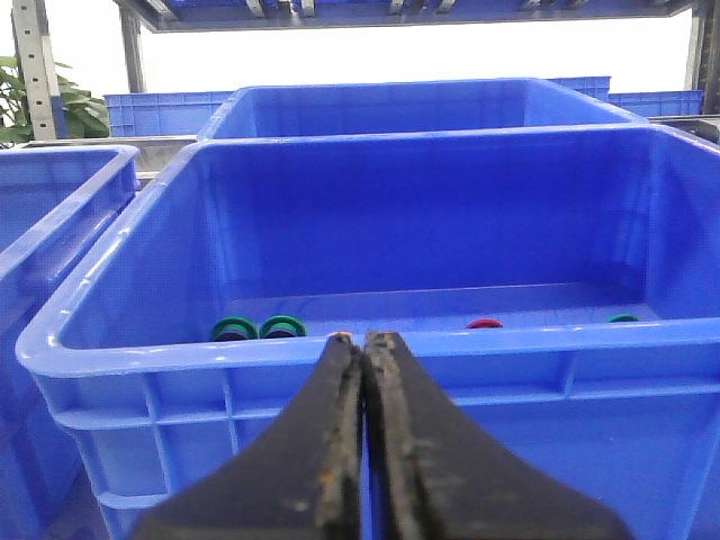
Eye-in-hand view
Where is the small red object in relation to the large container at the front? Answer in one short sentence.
The small red object is inside the large blue container.

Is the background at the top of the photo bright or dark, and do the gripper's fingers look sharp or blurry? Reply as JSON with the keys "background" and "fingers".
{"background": "bright", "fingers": "blurry"}

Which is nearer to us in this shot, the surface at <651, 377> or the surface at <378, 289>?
The surface at <651, 377>.

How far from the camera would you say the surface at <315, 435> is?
0.075 m.

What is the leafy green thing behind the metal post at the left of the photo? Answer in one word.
Plant

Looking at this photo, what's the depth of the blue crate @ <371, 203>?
0.513 m.

